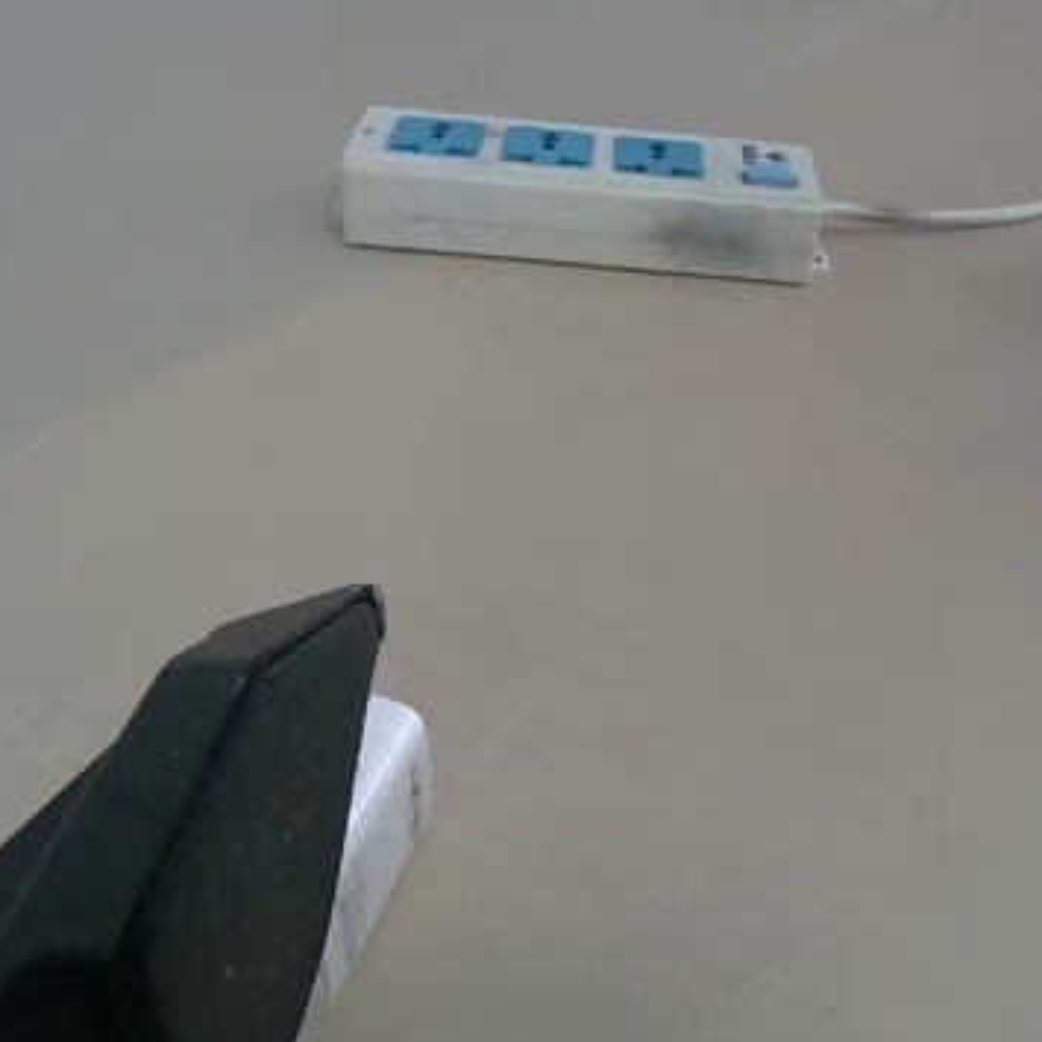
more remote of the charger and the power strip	power strip
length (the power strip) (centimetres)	16.8
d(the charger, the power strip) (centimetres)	26.0
